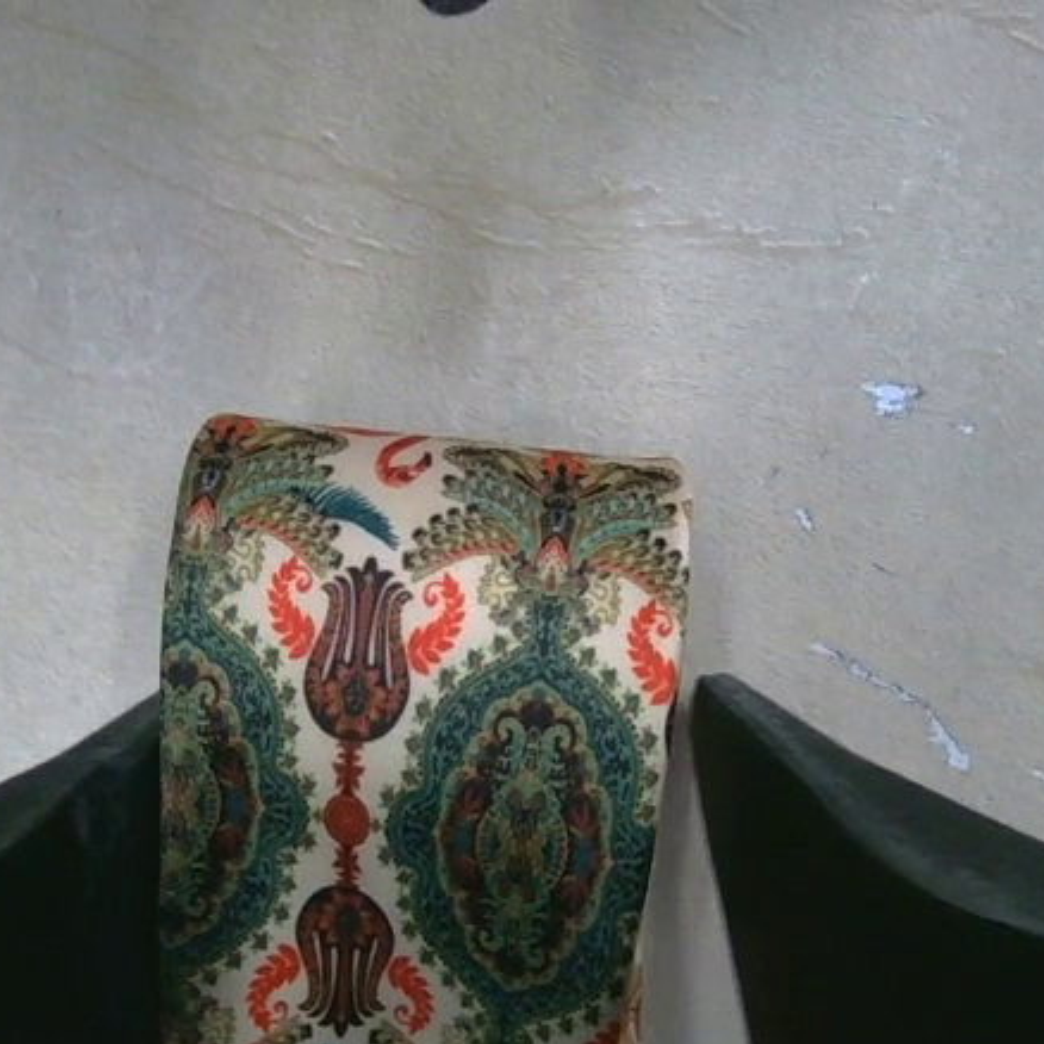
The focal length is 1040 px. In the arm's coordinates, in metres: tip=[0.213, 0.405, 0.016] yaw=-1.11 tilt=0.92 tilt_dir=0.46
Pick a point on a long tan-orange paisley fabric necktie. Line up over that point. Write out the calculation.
Long tan-orange paisley fabric necktie: pixel (427, 582)
Going straight down, the gripper lands at: (454, 694)
Gap right in the picture: about -0.002 m
Gap up in the picture: about 0.016 m
Picture right, in the arm's axes = (cos(yaw), sin(yaw)) = (cos(-1.11), sin(-1.11)) = (0.445, -0.896)
Picture up, in the arm's axes = (-sin(yaw), cos(yaw)) = (0.896, 0.445)
Move = gap right * picture right + gap up * picture up = -0.002 * (0.445, -0.896) + 0.016 * (0.896, 0.445) = (0.013, 0.009) m
Goal = tip + move = (0.213, 0.405) + (0.013, 0.009) = (0.226, 0.414) m
Length of the move = sqrt(0.013^2 + 0.009^2) = 0.016 m
Lined up to begin with (within 0.02 m)? 0.016 < 0.02, so yes
